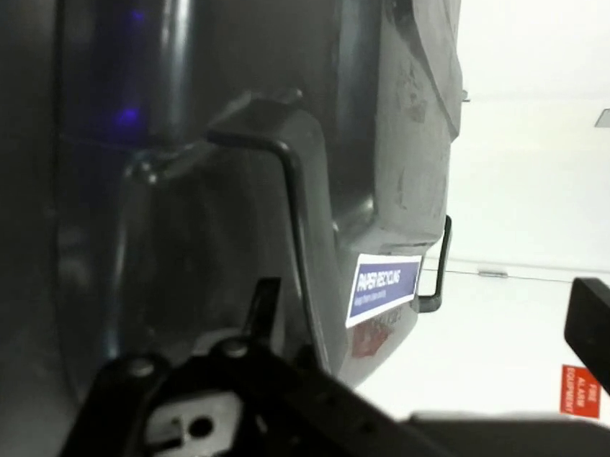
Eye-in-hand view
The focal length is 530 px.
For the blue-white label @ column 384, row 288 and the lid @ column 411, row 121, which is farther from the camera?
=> I think the blue-white label.
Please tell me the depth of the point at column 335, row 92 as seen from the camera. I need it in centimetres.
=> 19.4 centimetres from the camera.
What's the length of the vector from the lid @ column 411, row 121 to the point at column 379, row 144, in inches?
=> Roughly 2.2 inches in a straight line.
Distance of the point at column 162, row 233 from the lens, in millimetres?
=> It's 142 millimetres away.
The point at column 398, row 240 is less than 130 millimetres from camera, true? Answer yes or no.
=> No
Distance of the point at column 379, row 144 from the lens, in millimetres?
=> Roughly 208 millimetres from the viewpoint.
